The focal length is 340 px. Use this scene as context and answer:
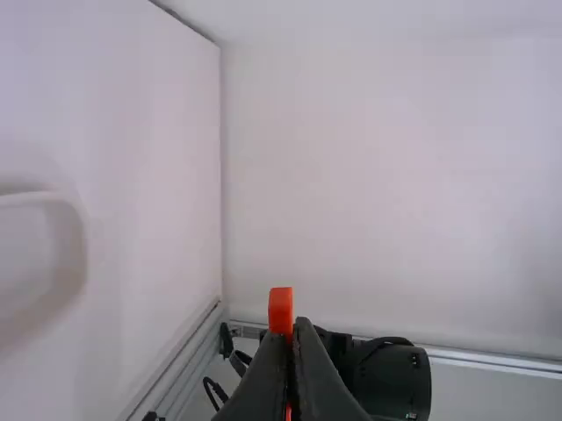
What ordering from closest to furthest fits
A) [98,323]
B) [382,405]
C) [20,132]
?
[382,405] < [20,132] < [98,323]

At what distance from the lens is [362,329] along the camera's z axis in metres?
0.976

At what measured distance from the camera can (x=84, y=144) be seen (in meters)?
0.446

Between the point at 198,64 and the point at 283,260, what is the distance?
1.802 ft

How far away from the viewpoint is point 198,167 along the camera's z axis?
0.799 metres

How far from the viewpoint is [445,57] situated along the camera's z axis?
2.632 feet

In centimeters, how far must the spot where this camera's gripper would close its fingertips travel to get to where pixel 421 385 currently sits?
21.1

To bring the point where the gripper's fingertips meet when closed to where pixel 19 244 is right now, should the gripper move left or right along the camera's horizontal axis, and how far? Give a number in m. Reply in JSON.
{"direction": "left", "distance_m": 0.285}

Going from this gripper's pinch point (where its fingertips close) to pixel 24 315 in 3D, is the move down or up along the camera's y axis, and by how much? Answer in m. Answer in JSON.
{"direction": "down", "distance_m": 0.073}

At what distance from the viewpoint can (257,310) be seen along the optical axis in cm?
102.4

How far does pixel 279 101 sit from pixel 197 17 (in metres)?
0.281

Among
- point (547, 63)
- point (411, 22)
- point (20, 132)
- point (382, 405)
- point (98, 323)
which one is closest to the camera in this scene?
point (382, 405)

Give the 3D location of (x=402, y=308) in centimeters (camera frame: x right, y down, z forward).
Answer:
(31.5, 26.2, 94.5)

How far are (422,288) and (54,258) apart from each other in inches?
33.04

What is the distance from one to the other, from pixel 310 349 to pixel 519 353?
3.595ft

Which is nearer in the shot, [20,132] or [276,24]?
[20,132]

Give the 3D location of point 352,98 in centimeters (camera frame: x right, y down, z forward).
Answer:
(16.1, -29.0, 85.9)

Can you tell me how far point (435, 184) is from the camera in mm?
865

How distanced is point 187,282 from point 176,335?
0.379 ft

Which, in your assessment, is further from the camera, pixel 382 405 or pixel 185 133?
pixel 185 133

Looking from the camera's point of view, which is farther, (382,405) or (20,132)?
(20,132)

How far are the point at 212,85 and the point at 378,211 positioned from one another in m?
0.532

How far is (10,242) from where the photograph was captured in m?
0.350

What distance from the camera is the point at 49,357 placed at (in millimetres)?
411

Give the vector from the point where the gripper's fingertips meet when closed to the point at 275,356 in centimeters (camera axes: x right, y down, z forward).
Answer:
(-0.3, -0.4, -2.3)

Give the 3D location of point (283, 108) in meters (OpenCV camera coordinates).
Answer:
(-0.014, -0.276, 0.895)

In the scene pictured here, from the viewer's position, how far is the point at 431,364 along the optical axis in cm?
93.8
